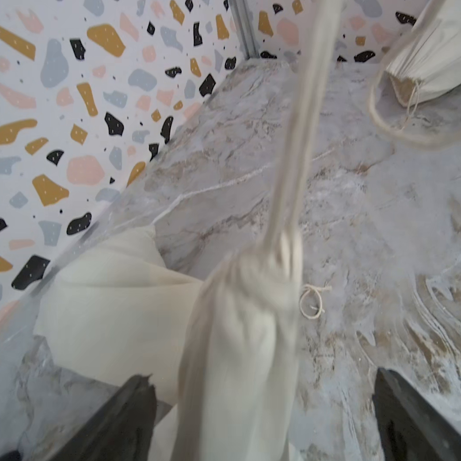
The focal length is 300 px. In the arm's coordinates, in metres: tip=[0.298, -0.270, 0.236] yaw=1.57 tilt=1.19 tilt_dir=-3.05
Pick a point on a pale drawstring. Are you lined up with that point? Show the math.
Pale drawstring: at (310, 288)
Spot straight below the gripper: (323, 452)
Offset right in the image ≈ 0.004 m
Offset up in the image ≈ 0.147 m
Image right, in the arm's axes = (cos(yaw), sin(yaw)) = (cos(1.57), sin(1.57)) = (0.001, 1.000)
Image up, in the arm's axes = (-sin(yaw), cos(yaw)) = (-1.000, 0.001)
Move = offset right × image right + offset up × image up = 0.004 × (0.001, 1.000) + 0.147 × (-1.000, 0.001) = (-0.147, 0.004) m
Target = tip + move = (0.298, -0.270) + (-0.147, 0.004) = (0.151, -0.266) m
Distance to move = √((-0.147)² + 0.004²) = 0.147 m
Lined up (within 0.02 m)? 0.147 ≥ 0.02, so no
